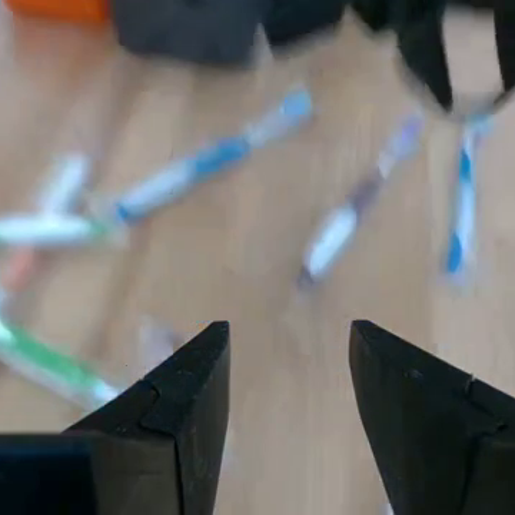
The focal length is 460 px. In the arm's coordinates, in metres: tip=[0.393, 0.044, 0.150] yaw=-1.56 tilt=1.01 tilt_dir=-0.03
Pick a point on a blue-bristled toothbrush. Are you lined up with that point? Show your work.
Blue-bristled toothbrush: pixel (459, 258)
Where the gripper would land, going straight down: (248, 479)
Offset right in the image ~ 0.140 m
Offset up in the image ~ 0.134 m
Image right, in the arm's axes = (cos(yaw), sin(yaw)) = (cos(-1.56), sin(-1.56)) = (0.011, -1.000)
Image up, in the arm's axes = (-sin(yaw), cos(yaw)) = (1.000, 0.011)
Move = offset right * image right + offset up * image up = 0.140 * (0.011, -1.000) + 0.134 * (1.000, 0.011) = (0.136, -0.139) m
New position = tip + move = (0.393, 0.044) + (0.136, -0.139) = (0.529, -0.095) m
Length of the move = sqrt(0.136**2 + (-0.139)**2) = 0.194 m
Lined up (within 0.02 m)? 0.194 >= 0.02, so no
